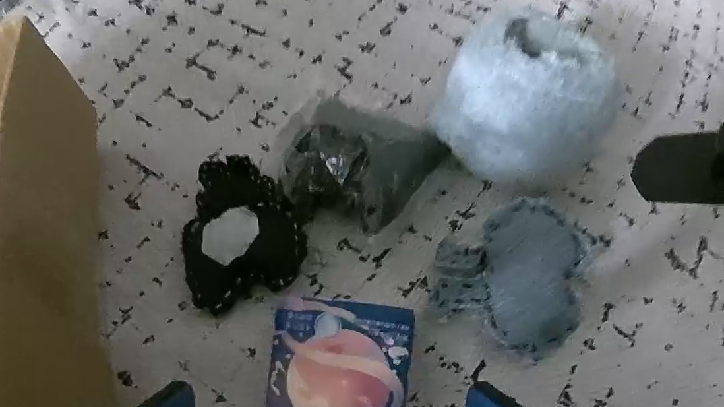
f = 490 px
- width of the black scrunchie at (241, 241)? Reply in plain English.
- About 5.4 cm, judging by the image.
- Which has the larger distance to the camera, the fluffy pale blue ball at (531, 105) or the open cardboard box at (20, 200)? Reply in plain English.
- I think the fluffy pale blue ball.
